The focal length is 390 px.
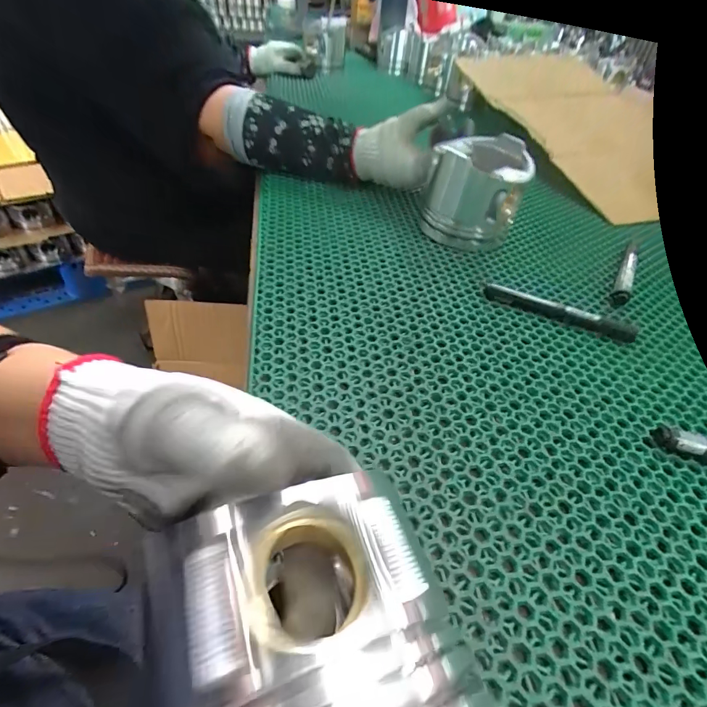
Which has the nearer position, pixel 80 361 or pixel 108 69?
pixel 80 361

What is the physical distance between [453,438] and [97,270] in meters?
0.907

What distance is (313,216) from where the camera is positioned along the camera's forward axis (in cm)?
48.8

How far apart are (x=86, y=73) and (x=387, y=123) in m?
0.410

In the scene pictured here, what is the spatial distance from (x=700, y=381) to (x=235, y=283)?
3.043 ft

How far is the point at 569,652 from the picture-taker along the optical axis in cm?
20.4

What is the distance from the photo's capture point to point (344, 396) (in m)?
0.305

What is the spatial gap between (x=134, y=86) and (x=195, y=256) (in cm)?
44.3

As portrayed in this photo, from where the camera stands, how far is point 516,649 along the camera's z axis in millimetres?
204

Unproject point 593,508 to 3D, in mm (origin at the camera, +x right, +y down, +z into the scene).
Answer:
(158, 103, 257)

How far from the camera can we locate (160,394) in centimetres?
14.8

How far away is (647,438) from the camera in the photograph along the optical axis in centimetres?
29.7

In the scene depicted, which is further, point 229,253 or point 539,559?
point 229,253

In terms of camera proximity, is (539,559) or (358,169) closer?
(539,559)

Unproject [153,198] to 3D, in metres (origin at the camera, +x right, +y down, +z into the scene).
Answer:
(-0.369, -0.285, 0.718)

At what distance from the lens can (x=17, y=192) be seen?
974 mm

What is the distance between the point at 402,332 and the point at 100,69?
0.512 meters

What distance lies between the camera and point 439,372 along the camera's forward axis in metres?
0.328

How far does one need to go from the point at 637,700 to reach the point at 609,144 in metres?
0.723

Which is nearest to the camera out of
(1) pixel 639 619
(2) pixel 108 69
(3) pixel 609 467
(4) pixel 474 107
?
(1) pixel 639 619

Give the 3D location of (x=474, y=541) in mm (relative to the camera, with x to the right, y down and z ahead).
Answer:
(74, 116, 239)

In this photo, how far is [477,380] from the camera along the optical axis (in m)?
0.324

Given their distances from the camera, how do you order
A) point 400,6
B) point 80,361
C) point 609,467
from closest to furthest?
point 80,361
point 609,467
point 400,6
